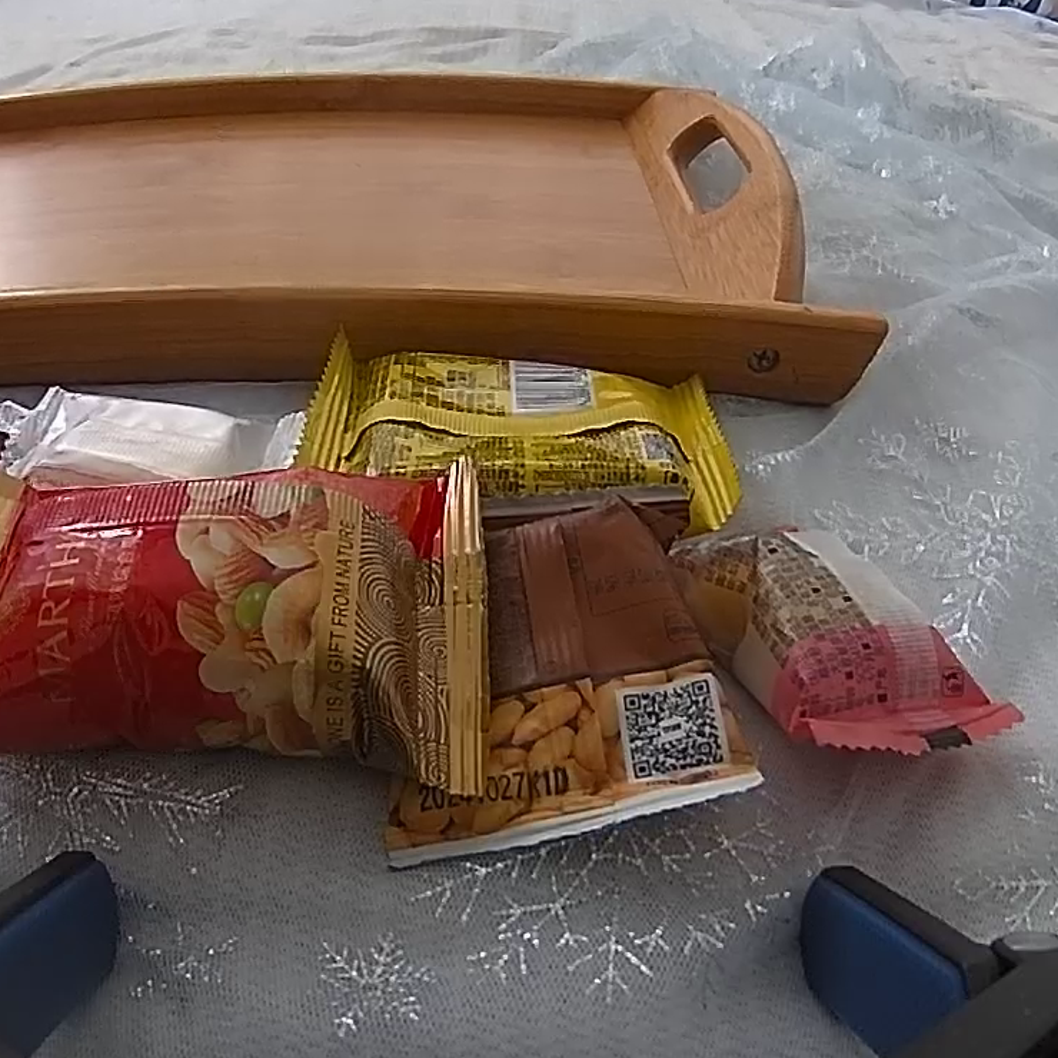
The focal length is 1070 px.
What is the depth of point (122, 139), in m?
0.412
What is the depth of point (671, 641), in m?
0.161
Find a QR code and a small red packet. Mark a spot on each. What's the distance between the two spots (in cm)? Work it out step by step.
QR code: at (675, 731), depth ≈ 15.3 cm
Small red packet: at (809, 628), depth ≈ 16.1 cm
Gap across the image ≈ 2.8 cm
Depth gap = 16.1 - 15.3 = 0.8 cm
Straight-line distance = √(gap across the image² + depth gap²) = √(2.8² + 0.8²) = 2.9 cm
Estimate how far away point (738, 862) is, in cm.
14.7
